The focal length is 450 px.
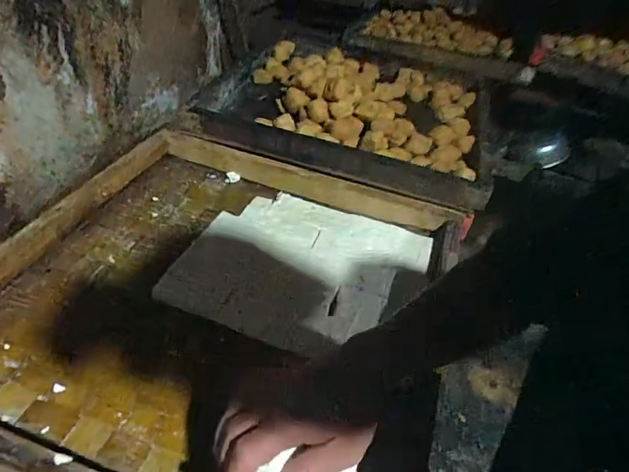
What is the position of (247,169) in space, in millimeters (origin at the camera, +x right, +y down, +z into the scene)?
(-129, -128, 866)

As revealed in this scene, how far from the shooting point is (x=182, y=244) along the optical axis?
729 mm

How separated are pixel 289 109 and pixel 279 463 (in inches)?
30.26

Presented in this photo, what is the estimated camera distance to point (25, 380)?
517mm

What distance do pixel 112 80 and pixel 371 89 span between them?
65.8 cm

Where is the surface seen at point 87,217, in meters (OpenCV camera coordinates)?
(-0.359, -0.030, 0.711)

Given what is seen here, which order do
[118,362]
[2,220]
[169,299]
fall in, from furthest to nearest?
[2,220], [169,299], [118,362]

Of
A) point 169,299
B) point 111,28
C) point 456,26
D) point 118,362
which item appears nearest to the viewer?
point 118,362

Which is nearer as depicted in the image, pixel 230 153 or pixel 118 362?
pixel 118 362

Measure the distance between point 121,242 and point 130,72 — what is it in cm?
69.8

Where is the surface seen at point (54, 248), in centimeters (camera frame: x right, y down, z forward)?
(-38.2, 1.8, 66.0)

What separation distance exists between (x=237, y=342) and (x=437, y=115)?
69.8 cm

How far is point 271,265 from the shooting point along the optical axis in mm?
691

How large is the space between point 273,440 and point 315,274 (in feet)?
1.230

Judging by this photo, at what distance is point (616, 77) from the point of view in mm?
1300

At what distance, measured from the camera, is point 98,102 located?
112.6 cm

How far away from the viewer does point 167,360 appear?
22.19 inches

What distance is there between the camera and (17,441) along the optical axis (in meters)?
0.422

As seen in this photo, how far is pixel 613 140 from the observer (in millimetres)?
1376

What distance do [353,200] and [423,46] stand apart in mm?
797

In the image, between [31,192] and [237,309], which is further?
[31,192]

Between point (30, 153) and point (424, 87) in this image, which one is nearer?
point (30, 153)

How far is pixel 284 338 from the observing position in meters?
0.614
